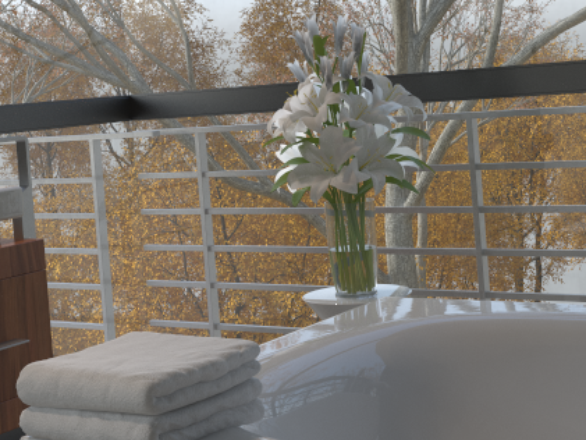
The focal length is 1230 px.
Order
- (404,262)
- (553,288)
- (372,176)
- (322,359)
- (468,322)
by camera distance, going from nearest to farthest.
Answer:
(322,359), (468,322), (372,176), (553,288), (404,262)

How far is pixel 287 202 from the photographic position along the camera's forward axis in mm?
16951

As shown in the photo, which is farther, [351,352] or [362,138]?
[362,138]

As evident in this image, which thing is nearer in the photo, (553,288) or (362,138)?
(362,138)

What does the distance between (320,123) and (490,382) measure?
2.68 feet

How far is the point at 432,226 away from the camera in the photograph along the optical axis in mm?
59226

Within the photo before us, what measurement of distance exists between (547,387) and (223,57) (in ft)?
13.7

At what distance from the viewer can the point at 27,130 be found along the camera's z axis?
4013 millimetres

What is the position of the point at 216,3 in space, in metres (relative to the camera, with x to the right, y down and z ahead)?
(-0.42, -1.19, 6.70)

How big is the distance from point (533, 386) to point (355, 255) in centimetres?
74

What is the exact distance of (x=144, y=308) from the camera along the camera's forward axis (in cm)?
3993

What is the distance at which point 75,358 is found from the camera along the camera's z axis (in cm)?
220

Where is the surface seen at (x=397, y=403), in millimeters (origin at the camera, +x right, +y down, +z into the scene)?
(232, 404, 2814)

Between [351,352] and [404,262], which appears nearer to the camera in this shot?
[351,352]

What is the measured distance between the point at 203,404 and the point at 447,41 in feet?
12.6

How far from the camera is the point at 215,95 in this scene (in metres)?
4.23

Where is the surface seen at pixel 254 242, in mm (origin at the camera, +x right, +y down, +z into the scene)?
(-1338, 761, 42472)

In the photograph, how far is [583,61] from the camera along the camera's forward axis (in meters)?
3.51

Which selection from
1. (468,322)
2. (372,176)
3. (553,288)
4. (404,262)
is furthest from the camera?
(404,262)

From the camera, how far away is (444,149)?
16800 mm

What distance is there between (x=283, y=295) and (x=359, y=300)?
32.7 metres

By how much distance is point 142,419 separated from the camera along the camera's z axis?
6.60ft

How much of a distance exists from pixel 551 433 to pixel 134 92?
14.8 meters
